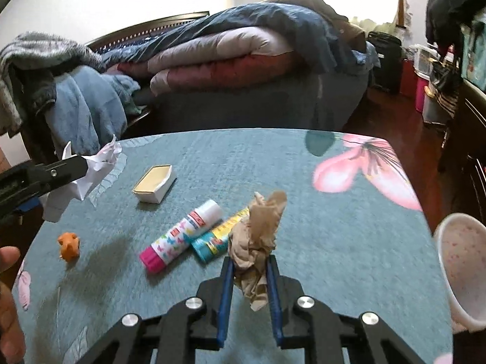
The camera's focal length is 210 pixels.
**distance from the crumpled brown paper at (257, 241) to the glue stick at (181, 237) in cm? Leave out the unit.**
9.2

**the glue stick at (181, 237), width
In cm, please. Leave out the unit.**
2.2

**Now determine: the crumpled brown paper at (257, 241) or the cream box at (155, 183), which is farther from the camera?**
cream box

**From the camera, how far is the glue stick at (181, 237) in cm? Leave out the unit.**
17.5

